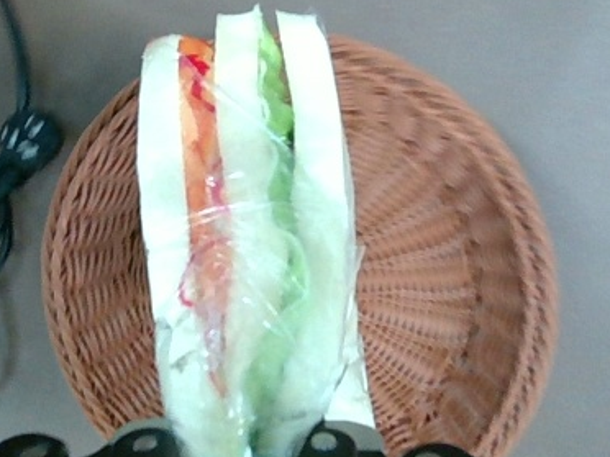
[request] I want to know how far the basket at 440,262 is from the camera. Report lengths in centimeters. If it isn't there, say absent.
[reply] 37.2
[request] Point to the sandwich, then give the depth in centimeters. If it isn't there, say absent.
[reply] 236,262, 13.3cm
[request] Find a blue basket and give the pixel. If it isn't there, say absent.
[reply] absent
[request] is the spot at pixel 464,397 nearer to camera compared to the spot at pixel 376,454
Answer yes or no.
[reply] no
